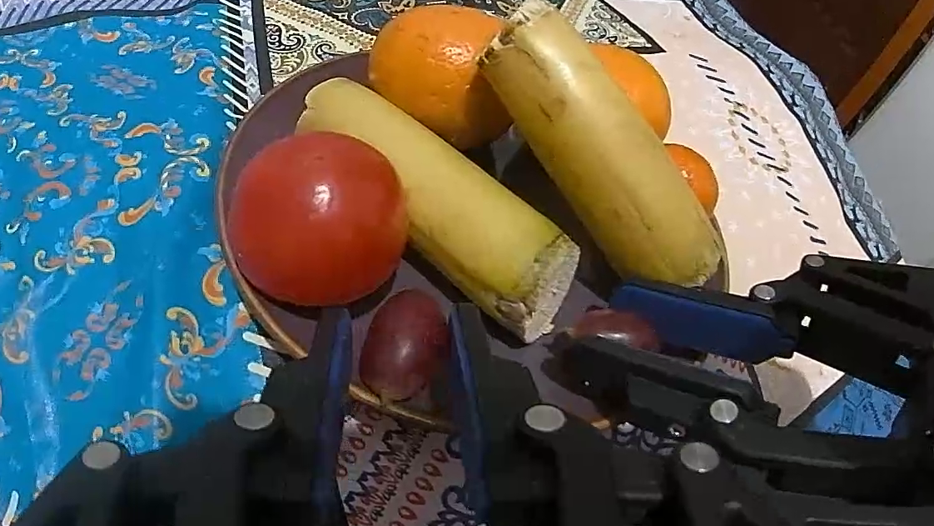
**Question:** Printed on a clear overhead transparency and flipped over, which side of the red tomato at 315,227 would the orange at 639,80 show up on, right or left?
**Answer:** left

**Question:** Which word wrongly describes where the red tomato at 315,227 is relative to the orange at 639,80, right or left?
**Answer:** right

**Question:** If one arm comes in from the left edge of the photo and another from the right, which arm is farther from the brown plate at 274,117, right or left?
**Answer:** right

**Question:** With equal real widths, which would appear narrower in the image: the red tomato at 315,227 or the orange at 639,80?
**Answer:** the orange

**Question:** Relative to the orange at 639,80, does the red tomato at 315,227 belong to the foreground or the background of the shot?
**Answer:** the foreground

